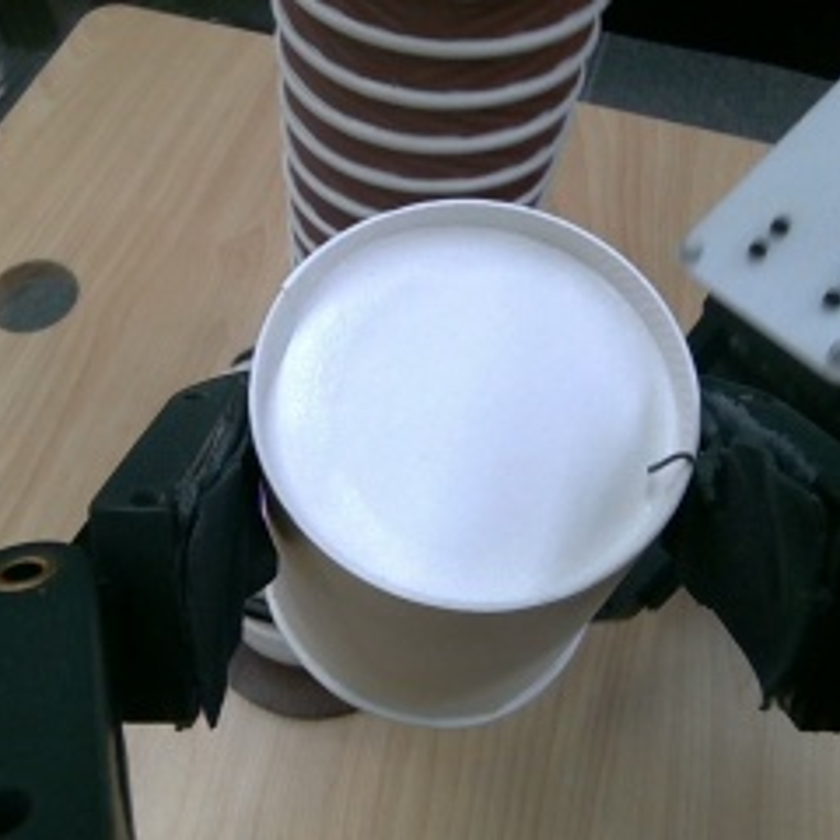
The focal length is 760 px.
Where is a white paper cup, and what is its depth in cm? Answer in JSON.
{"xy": [474, 379], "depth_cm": 9.5}
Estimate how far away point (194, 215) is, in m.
0.443
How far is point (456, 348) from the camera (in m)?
0.097
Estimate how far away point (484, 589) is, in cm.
8.3
